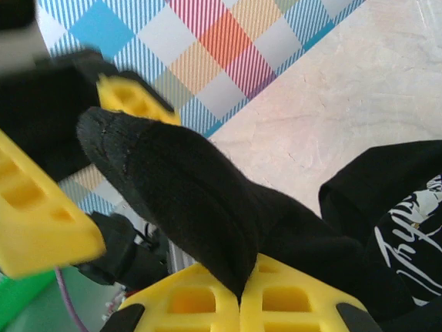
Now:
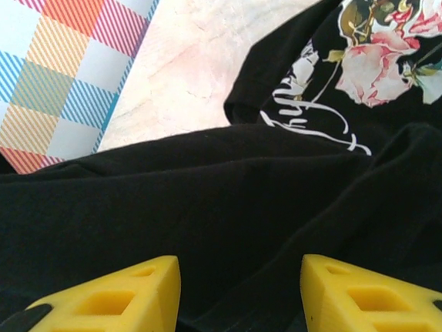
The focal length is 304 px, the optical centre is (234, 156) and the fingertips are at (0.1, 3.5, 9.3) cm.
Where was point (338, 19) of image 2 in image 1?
out of view
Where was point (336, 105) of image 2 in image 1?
out of view
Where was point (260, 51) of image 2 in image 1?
[377, 155]
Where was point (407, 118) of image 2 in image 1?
out of view
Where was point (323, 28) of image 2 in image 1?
out of view
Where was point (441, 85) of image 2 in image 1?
out of view
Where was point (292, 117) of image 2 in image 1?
[403, 242]
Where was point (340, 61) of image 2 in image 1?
out of view
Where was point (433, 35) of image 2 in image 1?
out of view
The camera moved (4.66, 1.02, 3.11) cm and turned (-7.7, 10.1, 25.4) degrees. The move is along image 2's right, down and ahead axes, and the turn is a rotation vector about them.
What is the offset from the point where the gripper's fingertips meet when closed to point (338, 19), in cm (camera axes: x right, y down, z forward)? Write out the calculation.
Match in image 1: out of view, so can't triangulate
Depth ≈ 22.8 cm
Right of the camera ≈ 7.9 cm
Down from the camera ≈ -10.4 cm
Offset = (right, down, depth) − fingertips = (7.9, -10.4, 22.8) − (0.1, 3.5, 9.3) = (7.8, -13.9, 13.5) cm
Would the fingertips close on that exact spot? no
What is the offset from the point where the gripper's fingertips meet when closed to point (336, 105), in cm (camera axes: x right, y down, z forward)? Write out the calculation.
Match in image 1: out of view, so can't triangulate
Depth ≈ 22.7 cm
Right of the camera = (x − centre x) × depth ÷ focal length = (336 − 234) × 22.7 ÷ 304 = 7.6 cm
Down from the camera = (y − centre y) × depth ÷ focal length = (105 − 156) × 22.7 ÷ 304 = -3.8 cm
Offset = (right, down, depth) − fingertips = (7.6, -3.8, 22.7) − (0.1, 3.5, 9.3) = (7.5, -7.3, 13.4) cm
Would the fingertips close on that exact spot? no
